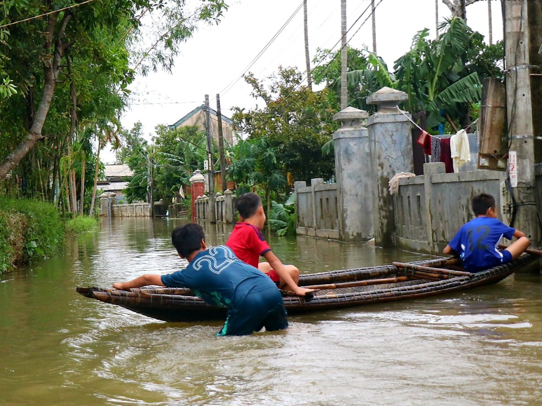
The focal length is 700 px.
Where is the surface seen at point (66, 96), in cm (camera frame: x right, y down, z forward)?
(-554, -289, 1864)

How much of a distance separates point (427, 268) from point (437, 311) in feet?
4.05

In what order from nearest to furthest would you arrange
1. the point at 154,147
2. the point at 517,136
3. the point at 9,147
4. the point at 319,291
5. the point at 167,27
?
the point at 319,291
the point at 517,136
the point at 9,147
the point at 167,27
the point at 154,147

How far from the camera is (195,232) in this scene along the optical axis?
595 centimetres

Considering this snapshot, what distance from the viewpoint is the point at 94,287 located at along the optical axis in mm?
6380

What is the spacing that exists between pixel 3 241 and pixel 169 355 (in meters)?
8.20

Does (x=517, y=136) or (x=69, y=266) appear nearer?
(x=517, y=136)

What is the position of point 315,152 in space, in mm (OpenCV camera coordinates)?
(1710, -1939, 27023)

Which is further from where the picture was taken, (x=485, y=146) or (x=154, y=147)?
(x=154, y=147)

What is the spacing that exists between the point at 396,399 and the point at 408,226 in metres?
11.2

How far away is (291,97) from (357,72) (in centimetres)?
294

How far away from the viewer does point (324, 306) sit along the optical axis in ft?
24.9

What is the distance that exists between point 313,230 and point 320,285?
13.1m

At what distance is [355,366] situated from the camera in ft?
16.4

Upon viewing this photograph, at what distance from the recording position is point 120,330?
278 inches

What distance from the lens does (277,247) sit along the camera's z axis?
61.3 ft

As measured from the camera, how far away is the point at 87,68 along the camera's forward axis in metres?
18.7

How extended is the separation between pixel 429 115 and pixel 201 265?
18000mm

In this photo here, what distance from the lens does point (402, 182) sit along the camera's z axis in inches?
605

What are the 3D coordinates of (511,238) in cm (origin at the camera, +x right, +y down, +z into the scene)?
(307, 45, 909)

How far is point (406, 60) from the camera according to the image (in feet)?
72.2

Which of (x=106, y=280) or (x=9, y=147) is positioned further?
(x=9, y=147)

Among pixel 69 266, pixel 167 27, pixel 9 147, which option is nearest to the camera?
pixel 69 266
